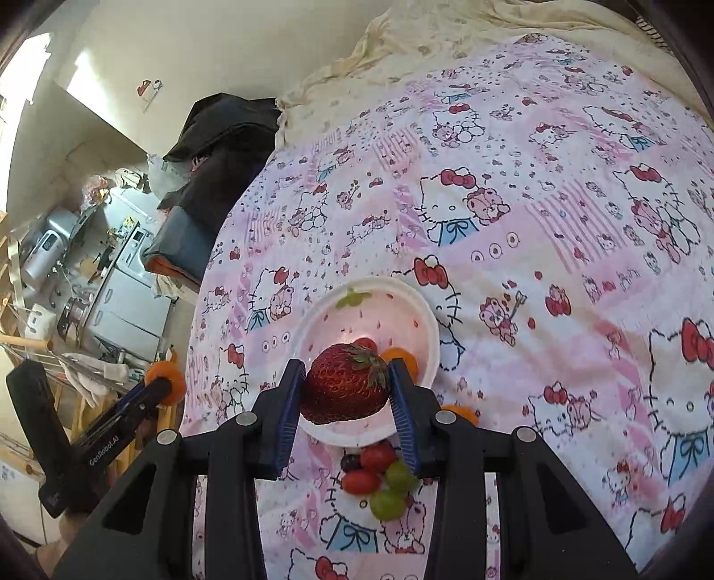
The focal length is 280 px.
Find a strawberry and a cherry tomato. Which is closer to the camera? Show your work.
Strawberry: pixel (346, 383), depth ≈ 10.1 cm
Cherry tomato: pixel (360, 482), depth ≈ 21.2 cm
Compare the depths: 10.1 < 21.2
Answer: strawberry
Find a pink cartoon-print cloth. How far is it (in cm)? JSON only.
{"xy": [534, 170], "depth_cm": 25.3}
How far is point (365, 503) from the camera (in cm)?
20.8
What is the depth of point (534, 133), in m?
0.272
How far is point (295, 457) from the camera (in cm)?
28.1
